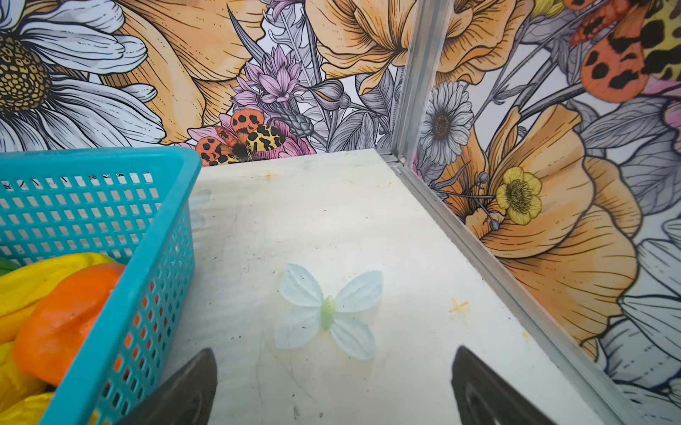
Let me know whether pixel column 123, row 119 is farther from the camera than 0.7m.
no
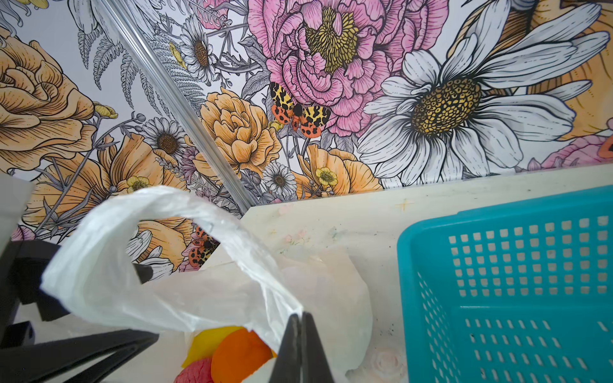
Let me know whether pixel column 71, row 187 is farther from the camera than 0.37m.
yes
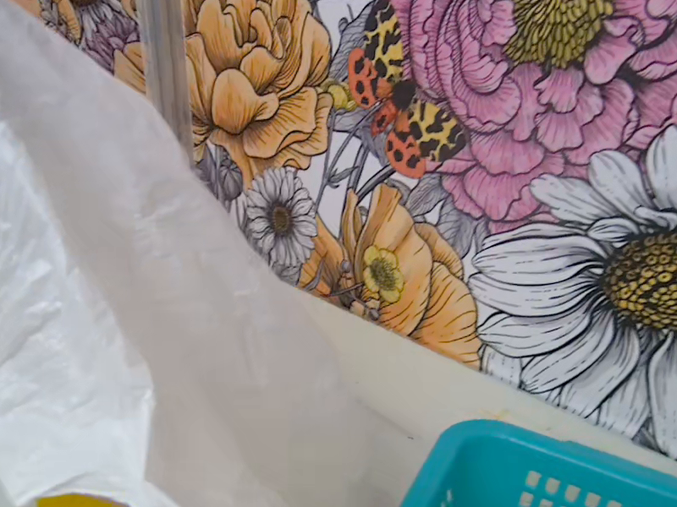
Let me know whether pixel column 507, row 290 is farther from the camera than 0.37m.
yes
